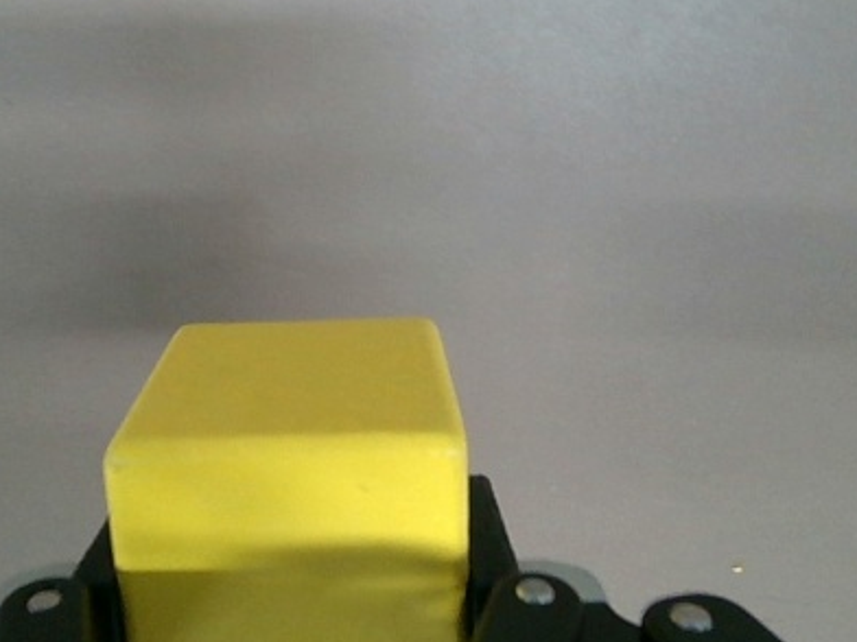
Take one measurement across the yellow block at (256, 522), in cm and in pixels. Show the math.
Real size ~ 5.1 cm
Endpoints: (110, 522), (466, 522)
Size in the image = 466 - 110 = 356 px
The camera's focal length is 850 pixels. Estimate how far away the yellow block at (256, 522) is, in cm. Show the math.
Distance = focal length * real size / size in the image = 850 * 5.1 / 356 = 12.2 cm
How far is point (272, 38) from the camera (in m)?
0.314
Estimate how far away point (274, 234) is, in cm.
33.1
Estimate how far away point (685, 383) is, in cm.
34.4
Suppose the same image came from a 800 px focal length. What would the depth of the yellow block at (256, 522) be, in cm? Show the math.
Distance = focal length * real size / size in the image = 800 * 5.1 / 356 = 11.5 cm
